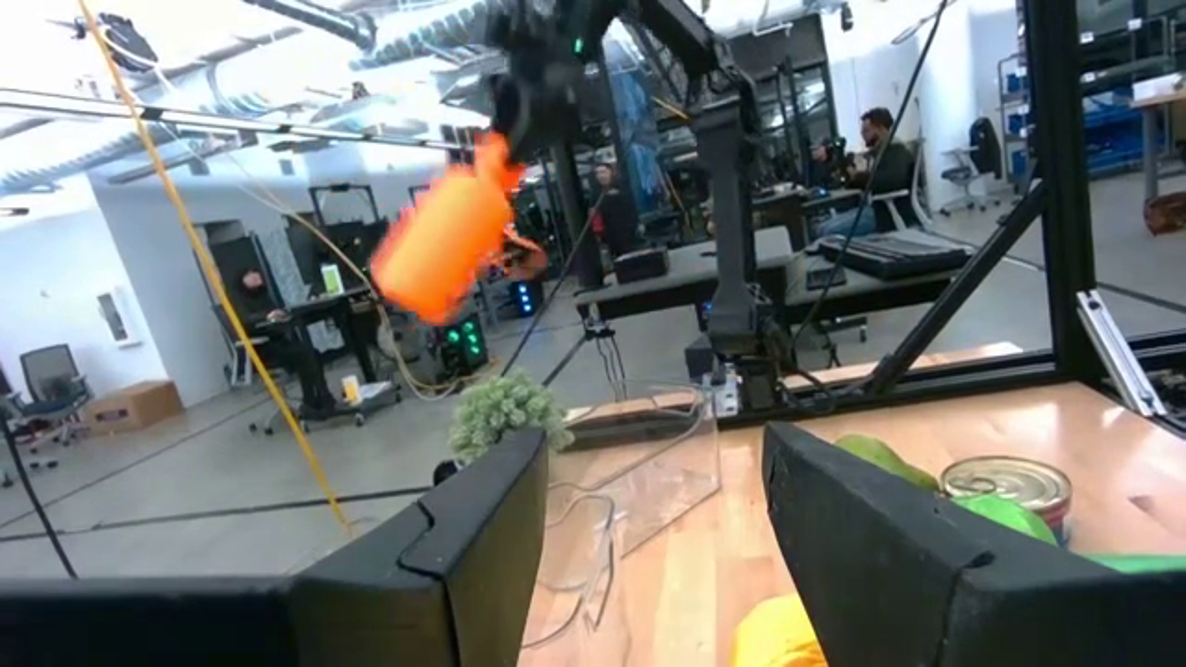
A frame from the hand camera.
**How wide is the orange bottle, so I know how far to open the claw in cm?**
Around 8.0cm across.

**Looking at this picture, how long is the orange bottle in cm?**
Estimated 17.4cm.

